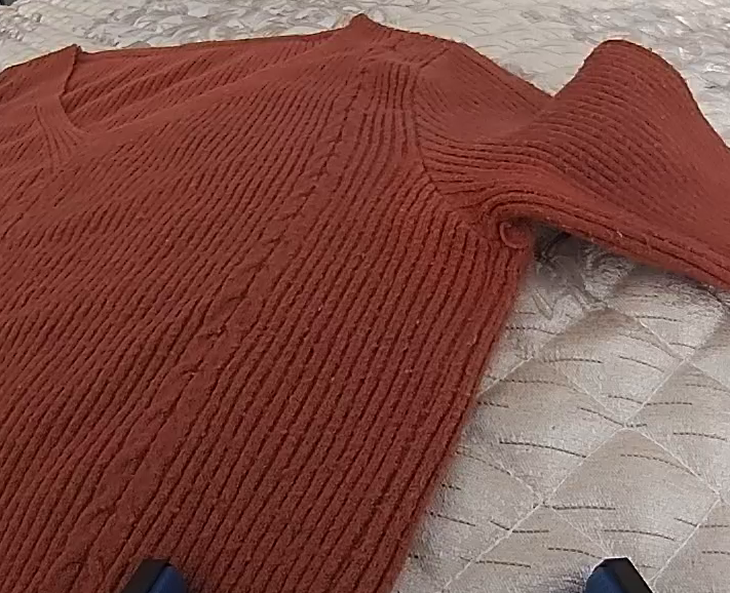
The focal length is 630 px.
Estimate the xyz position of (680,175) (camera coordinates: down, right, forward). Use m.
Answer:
(-0.041, 0.097, 0.178)

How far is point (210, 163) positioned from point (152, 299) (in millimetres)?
73

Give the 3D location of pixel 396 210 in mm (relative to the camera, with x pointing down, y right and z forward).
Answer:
(-25, 9, 181)

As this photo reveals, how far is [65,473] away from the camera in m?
0.124

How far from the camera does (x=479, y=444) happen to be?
0.136 m

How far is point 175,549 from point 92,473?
2.7 cm

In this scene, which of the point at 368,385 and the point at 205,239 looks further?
the point at 205,239

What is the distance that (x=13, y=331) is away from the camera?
0.160 meters

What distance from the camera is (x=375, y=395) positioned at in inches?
5.45

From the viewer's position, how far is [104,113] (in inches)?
10.96

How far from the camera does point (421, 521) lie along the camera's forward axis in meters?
0.122

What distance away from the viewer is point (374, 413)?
134 mm

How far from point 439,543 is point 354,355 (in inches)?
1.89

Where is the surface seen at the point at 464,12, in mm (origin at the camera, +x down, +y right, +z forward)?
(-179, 59, 363)

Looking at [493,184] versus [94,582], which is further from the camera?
[493,184]

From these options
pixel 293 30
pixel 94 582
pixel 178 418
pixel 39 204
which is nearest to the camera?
pixel 94 582

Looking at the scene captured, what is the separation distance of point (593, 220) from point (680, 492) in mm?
74

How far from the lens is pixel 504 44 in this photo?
1.041ft

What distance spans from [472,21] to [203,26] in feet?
0.556

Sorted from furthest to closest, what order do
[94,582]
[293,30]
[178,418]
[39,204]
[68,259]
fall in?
[293,30]
[39,204]
[68,259]
[178,418]
[94,582]

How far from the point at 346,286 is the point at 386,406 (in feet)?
0.127

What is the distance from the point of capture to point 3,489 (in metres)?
0.122

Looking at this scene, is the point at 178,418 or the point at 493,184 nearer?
the point at 178,418
